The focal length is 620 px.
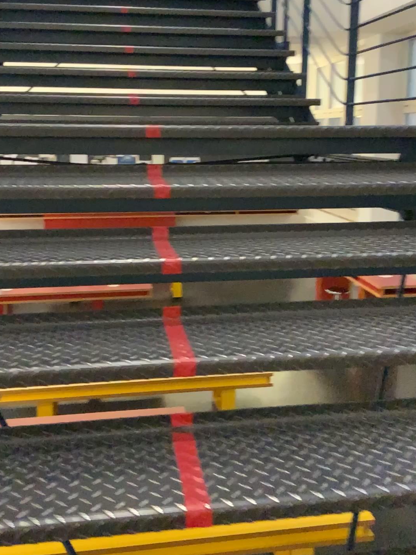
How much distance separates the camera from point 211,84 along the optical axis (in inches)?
157

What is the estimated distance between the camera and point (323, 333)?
1571 mm

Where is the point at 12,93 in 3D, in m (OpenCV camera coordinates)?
(-1.14, -1.07, 3.60)

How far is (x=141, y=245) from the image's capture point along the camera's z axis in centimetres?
180

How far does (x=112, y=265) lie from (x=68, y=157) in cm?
67

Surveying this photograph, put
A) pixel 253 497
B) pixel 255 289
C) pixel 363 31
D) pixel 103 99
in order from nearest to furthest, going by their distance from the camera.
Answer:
1. pixel 253 497
2. pixel 255 289
3. pixel 363 31
4. pixel 103 99

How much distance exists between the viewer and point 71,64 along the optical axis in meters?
4.01

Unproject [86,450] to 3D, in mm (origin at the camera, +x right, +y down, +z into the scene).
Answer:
(-260, 368, 1343)

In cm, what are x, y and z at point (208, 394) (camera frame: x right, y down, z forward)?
(0, 28, 150)

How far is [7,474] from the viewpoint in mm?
1256

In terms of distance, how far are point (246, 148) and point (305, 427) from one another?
1194 mm

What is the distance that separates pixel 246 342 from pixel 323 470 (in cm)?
36

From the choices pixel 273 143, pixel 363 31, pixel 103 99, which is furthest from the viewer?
pixel 103 99

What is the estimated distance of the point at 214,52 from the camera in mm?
4348

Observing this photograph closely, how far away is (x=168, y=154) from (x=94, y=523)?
4.66 ft

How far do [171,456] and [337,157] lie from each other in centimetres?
141

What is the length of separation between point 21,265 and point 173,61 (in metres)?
2.96

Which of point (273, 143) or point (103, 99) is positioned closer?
point (273, 143)

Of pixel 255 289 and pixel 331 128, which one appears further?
pixel 331 128

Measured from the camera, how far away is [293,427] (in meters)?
1.45

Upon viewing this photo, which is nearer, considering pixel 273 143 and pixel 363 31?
pixel 273 143

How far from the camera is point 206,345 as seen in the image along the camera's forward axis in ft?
4.96

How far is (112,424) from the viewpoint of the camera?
1.44 m
